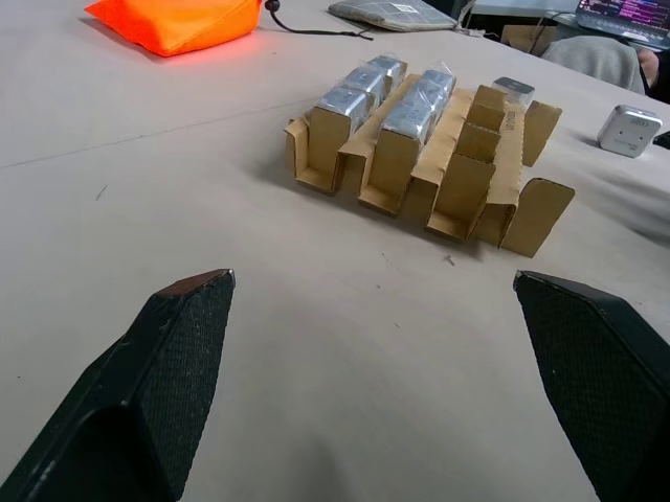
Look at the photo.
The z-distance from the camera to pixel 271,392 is 15.0 cm.
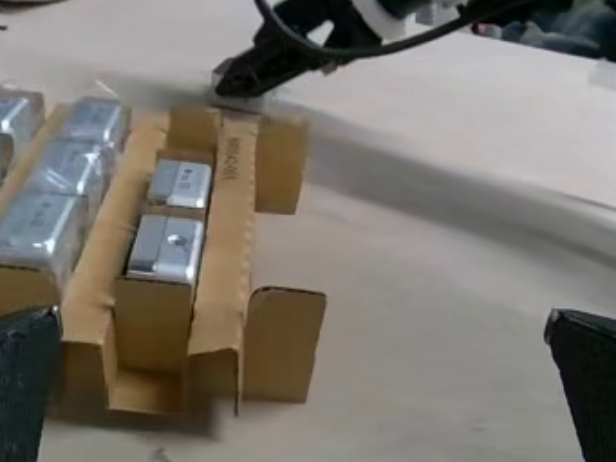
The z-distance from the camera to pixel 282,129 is 34.9 cm.
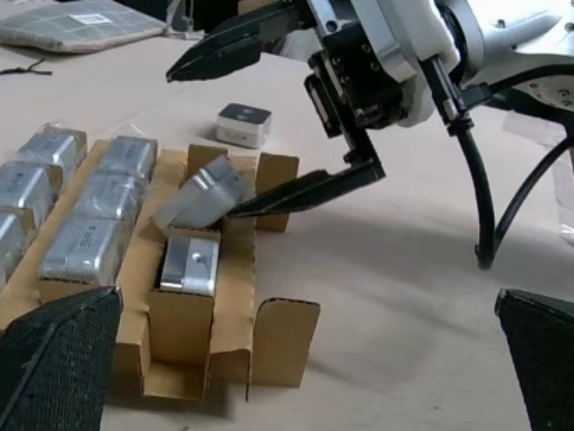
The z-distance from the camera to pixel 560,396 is 8.2 cm.
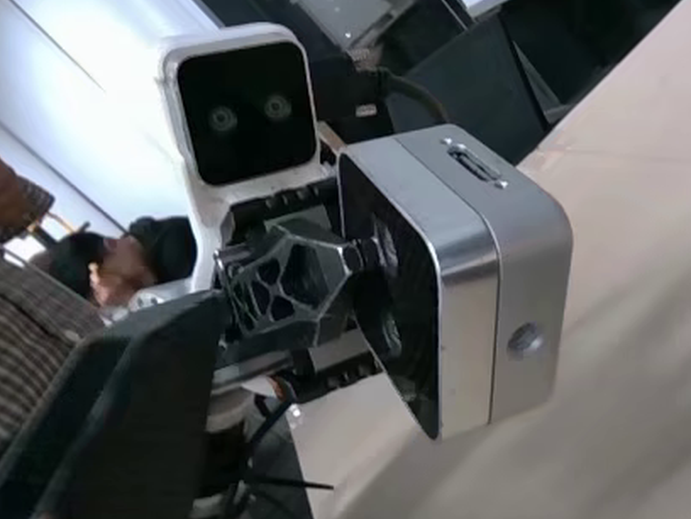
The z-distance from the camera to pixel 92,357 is 7.5 cm.
